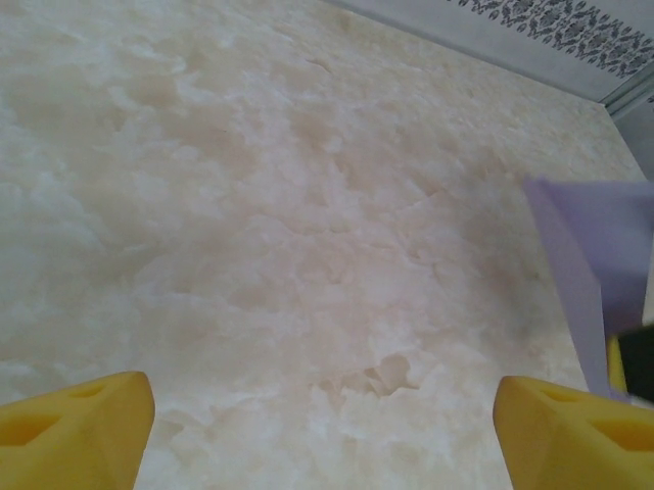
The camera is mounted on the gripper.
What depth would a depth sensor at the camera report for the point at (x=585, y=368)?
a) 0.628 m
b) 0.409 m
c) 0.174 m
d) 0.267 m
d) 0.267 m
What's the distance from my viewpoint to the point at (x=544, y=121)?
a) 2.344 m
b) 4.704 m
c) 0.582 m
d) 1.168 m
c) 0.582 m
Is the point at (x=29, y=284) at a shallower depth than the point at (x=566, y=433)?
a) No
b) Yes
a) No
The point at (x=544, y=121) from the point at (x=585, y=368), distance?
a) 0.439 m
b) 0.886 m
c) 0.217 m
a) 0.439 m
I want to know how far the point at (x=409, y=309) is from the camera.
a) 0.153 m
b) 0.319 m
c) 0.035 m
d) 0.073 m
b) 0.319 m
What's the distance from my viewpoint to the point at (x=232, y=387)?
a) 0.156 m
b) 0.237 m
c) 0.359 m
b) 0.237 m
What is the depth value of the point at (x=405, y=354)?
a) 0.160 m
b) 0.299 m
b) 0.299 m
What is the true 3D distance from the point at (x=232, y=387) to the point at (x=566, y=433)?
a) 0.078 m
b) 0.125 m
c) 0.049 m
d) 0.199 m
d) 0.199 m
